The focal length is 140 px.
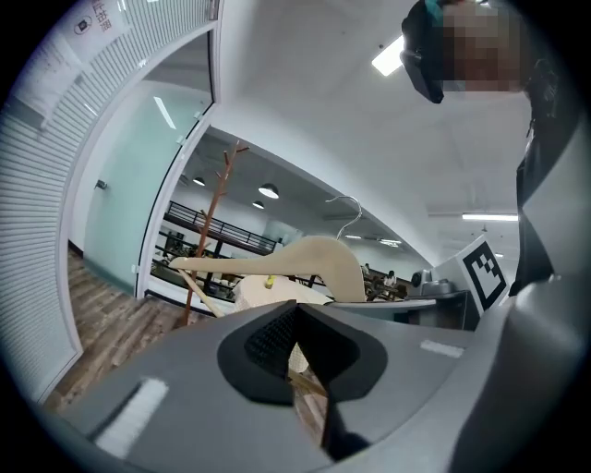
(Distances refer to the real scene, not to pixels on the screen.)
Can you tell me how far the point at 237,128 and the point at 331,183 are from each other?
1.51 meters

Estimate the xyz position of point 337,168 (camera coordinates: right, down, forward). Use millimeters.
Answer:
(673, -1068, 2072)

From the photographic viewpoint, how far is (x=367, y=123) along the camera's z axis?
211.7 cm

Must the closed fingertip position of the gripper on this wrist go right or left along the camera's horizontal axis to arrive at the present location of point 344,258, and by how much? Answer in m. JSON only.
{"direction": "right", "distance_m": 0.047}

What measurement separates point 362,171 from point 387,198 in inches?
34.07

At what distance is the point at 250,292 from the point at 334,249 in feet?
3.25

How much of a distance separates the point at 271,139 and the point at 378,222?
8.003 ft

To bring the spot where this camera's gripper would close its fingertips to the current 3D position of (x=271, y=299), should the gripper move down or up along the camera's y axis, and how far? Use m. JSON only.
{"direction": "down", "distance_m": 0.436}

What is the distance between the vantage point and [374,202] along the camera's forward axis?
95.11 inches

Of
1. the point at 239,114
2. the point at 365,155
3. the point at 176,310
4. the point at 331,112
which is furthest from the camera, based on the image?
the point at 365,155

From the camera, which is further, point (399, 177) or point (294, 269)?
point (399, 177)

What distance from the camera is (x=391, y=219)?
104.13 inches

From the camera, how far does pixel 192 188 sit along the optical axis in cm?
628.6

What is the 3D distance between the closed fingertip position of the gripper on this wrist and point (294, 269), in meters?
0.05

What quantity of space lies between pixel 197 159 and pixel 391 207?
597.3cm

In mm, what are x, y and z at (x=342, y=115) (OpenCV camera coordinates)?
(843, -2180, 2003)

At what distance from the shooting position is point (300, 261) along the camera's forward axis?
6.19 inches

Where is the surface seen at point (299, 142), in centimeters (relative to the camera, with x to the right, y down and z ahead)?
(5.8, -134.1, 181.3)

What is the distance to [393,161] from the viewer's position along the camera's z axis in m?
2.50

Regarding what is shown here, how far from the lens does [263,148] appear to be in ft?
5.28

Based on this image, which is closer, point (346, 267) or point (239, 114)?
point (346, 267)

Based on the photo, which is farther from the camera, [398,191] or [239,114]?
[398,191]

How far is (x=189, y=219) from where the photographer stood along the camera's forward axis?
644.0cm

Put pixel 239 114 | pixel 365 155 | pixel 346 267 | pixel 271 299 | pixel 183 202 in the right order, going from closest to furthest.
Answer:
pixel 346 267
pixel 271 299
pixel 239 114
pixel 365 155
pixel 183 202

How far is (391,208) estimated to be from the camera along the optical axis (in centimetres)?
264.5

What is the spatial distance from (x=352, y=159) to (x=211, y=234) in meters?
2.50

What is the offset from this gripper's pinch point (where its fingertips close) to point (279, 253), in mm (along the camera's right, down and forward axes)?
(-27, -31, 53)
